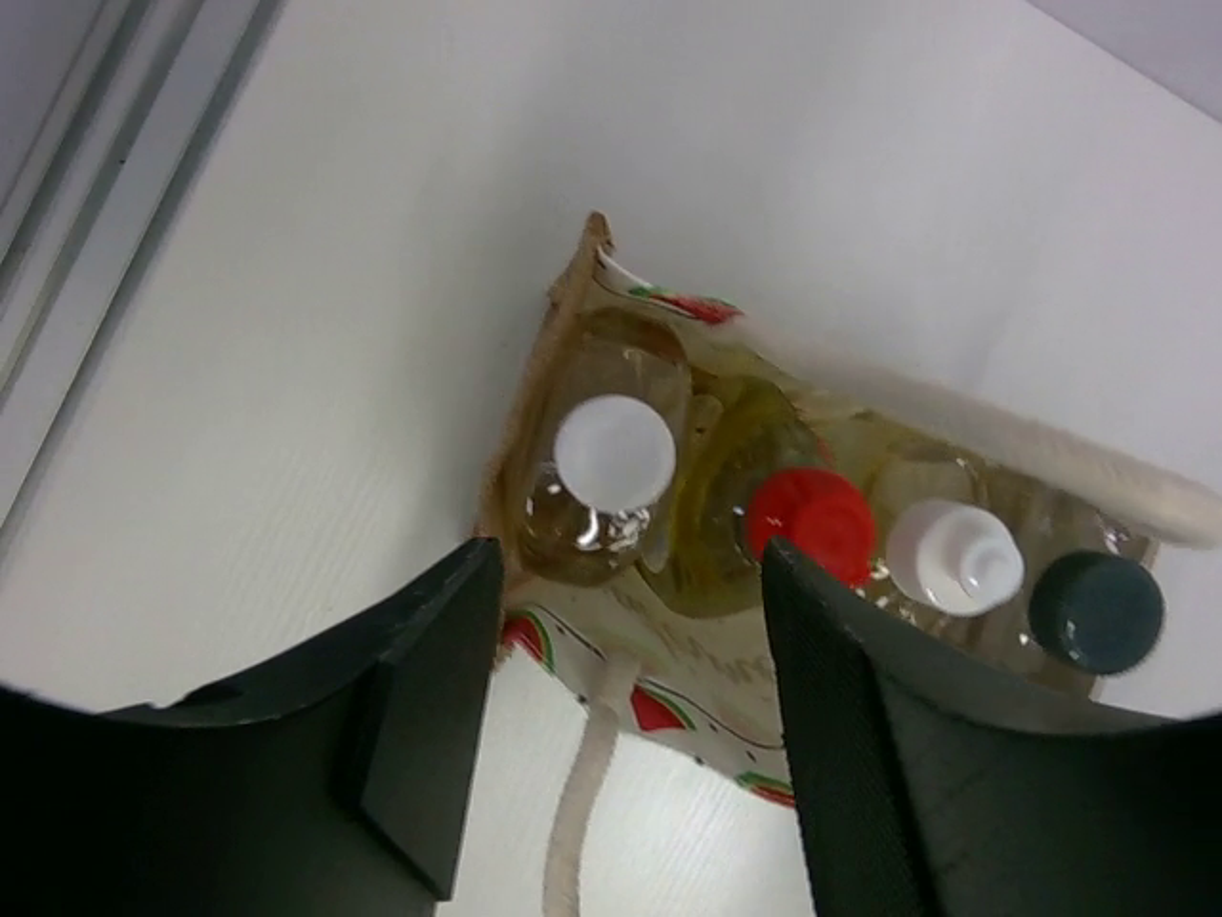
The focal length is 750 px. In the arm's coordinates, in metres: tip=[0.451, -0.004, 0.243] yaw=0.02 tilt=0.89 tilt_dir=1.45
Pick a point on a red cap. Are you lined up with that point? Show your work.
Red cap: pixel (812, 507)
Spot straight below the gripper: (588, 526)
Error right in the image ≈ 0.048 m
Error up in the image ≈ 0.008 m
Image right, in the arm's axes = (cos(yaw), sin(yaw)) = (cos(0.02), sin(0.02)) = (1.000, 0.020)
Image up, in the arm's axes = (-sin(yaw), cos(yaw)) = (-0.020, 1.000)
Move = error right × image right + error up × image up = 0.048 × (1.000, 0.020) + 0.008 × (-0.020, 1.000) = (0.048, 0.009) m
Target = tip + move = (0.451, -0.004) + (0.048, 0.009) = (0.499, 0.005) m
Distance to move = √(0.048² + 0.009²) = 0.049 m
Lined up (within 0.02 m)? 0.049 ≥ 0.02, so no
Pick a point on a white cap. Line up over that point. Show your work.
White cap: pixel (613, 447)
Spot straight below the gripper: (588, 526)
Error right in the image ≈ 0.003 m
Error up in the image ≈ 0.023 m
Image right, in the arm's axes = (cos(yaw), sin(yaw)) = (cos(0.02), sin(0.02)) = (1.000, 0.020)
Image up, in the arm's axes = (-sin(yaw), cos(yaw)) = (-0.020, 1.000)
Move = error right × image right + error up × image up = 0.003 × (1.000, 0.020) + 0.023 × (-0.020, 1.000) = (0.003, 0.023) m
Target = tip + move = (0.451, -0.004) + (0.003, 0.023) = (0.454, 0.019) m
Distance to move = √(0.003² + 0.023²) = 0.023 m
Lined up before the move (within 0.02 m)? 0.023 ≥ 0.02, so no
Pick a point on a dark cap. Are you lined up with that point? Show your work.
Dark cap: pixel (1096, 602)
Spot straight below the gripper: (588, 526)
Error right in the image ≈ 0.145 m
Error up in the image ≈ -0.022 m
Image right, in the arm's axes = (cos(yaw), sin(yaw)) = (cos(0.02), sin(0.02)) = (1.000, 0.020)
Image up, in the arm's axes = (-sin(yaw), cos(yaw)) = (-0.020, 1.000)
Move = error right × image right + error up × image up = 0.145 × (1.000, 0.020) + (-0.022) × (-0.020, 1.000) = (0.145, -0.019) m
Target = tip + move = (0.451, -0.004) + (0.145, -0.019) = (0.596, -0.023) m
Distance to move = √(0.145² + (-0.019)²) = 0.146 m
Lined up (within 0.02 m)? 0.146 ≥ 0.02, so no
